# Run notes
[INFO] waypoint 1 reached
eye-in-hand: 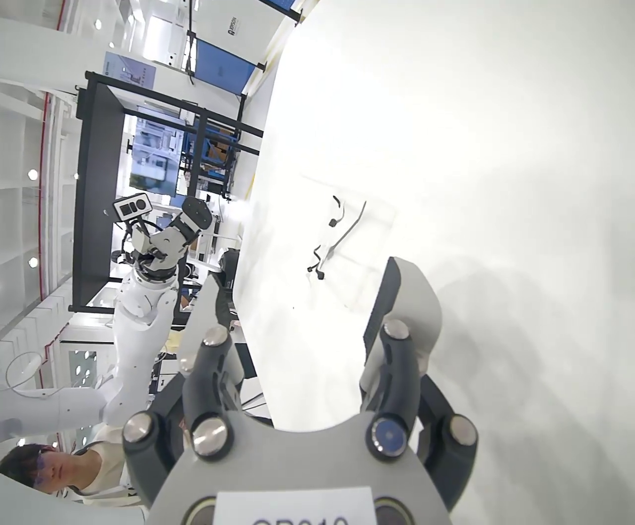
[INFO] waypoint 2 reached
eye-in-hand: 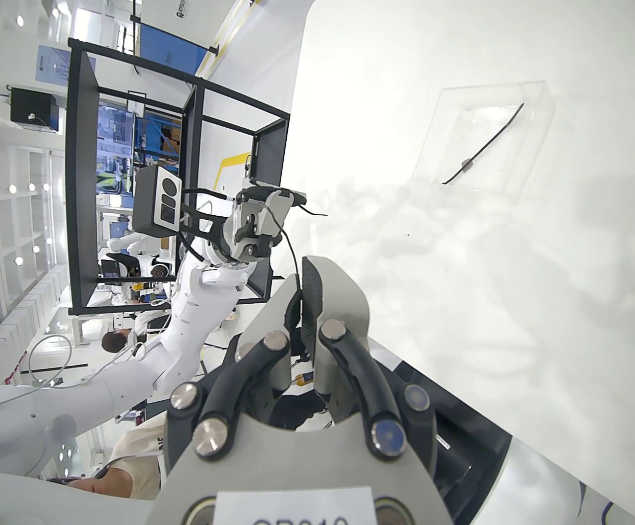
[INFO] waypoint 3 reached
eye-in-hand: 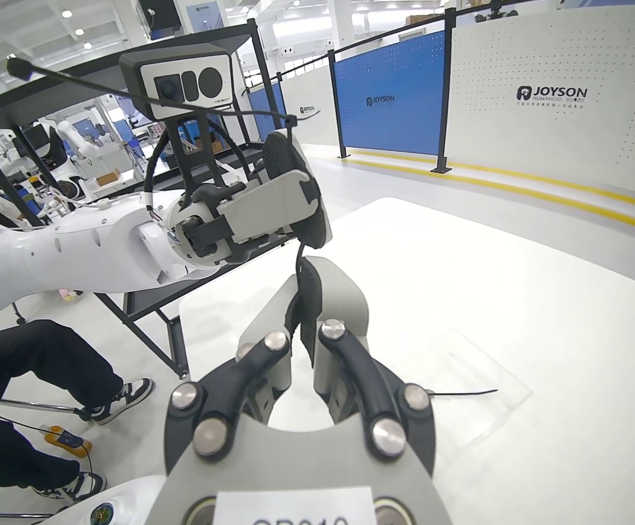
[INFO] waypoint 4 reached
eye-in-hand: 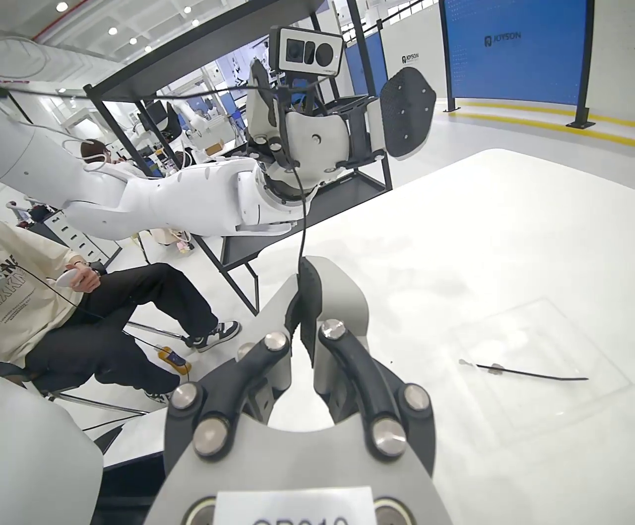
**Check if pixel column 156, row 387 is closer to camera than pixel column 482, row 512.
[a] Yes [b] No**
[b]

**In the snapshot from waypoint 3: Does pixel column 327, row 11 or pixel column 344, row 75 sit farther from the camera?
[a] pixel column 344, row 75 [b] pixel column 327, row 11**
[b]

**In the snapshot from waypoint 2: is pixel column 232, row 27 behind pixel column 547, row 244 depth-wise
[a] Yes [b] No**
[a]

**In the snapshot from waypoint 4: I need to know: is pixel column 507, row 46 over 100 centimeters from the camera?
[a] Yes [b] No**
[a]

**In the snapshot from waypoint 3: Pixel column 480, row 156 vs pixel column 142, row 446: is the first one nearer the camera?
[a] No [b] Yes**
[a]

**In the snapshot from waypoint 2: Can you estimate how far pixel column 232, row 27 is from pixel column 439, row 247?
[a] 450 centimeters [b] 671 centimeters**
[a]

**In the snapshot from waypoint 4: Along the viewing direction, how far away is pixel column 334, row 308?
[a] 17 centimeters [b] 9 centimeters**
[b]

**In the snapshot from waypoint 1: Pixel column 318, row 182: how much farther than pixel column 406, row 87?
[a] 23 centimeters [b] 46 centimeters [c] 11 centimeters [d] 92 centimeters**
[c]

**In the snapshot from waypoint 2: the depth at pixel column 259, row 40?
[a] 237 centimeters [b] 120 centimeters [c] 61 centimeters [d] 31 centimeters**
[a]

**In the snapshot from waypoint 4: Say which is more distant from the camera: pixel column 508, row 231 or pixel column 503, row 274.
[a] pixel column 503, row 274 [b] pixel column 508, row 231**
[b]

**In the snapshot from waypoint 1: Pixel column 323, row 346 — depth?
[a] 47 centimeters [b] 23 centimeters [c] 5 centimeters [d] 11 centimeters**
[b]

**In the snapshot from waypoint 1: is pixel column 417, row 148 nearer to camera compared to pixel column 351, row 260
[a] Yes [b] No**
[a]

